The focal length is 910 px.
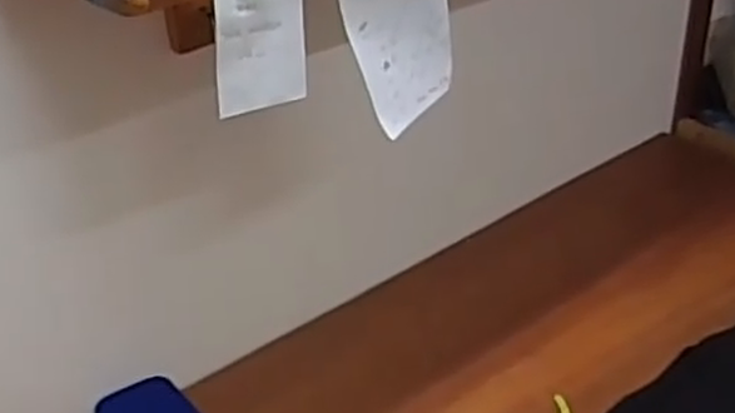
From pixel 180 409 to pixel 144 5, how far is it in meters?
0.68

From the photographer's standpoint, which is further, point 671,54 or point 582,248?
point 671,54

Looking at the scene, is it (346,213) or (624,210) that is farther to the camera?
(624,210)

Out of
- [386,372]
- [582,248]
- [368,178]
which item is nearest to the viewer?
[386,372]

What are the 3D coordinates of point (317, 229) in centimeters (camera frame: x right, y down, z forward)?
(-7.3, 3.3, 132.4)

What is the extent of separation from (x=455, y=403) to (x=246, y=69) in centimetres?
66.9

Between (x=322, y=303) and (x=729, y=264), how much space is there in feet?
2.13

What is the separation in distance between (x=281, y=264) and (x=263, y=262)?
3.4 cm

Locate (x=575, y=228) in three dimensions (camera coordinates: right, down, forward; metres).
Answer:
(0.361, 0.038, 1.594)

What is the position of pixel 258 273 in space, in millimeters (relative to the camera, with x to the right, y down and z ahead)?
(-150, 92, 1255)

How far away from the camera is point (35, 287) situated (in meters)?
1.09

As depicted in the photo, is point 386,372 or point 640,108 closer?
point 386,372

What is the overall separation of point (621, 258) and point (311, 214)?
21.37 inches

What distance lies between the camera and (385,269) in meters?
1.44

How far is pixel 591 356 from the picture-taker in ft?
4.21

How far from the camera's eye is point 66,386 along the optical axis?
1.14 metres

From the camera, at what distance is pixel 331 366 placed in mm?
1251

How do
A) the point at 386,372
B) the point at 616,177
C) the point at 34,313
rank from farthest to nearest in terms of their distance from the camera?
the point at 616,177 → the point at 386,372 → the point at 34,313

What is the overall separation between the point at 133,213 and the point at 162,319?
149 mm

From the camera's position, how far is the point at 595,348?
1300 millimetres

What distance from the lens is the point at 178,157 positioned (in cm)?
114.0

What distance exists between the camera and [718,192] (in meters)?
1.65

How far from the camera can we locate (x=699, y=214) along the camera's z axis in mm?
1596
